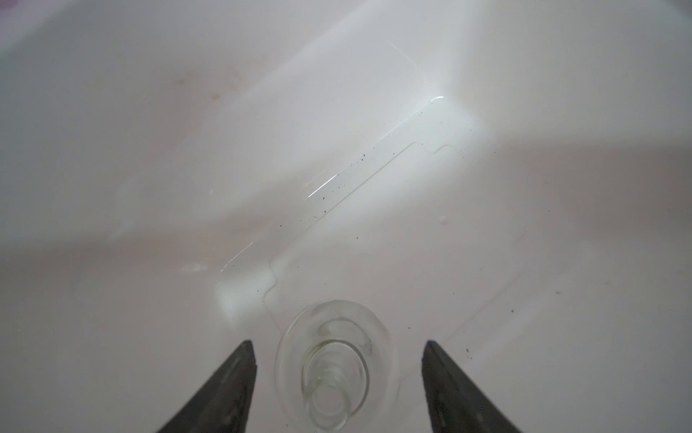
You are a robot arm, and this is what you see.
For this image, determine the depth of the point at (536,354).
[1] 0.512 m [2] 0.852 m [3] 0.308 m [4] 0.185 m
4

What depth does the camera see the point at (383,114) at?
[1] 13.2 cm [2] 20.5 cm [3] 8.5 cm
2

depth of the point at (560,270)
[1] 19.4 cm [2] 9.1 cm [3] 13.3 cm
1

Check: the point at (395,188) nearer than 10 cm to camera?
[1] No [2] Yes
1

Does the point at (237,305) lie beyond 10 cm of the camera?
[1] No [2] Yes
2

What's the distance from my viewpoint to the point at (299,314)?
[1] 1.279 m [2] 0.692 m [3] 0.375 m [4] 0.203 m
4

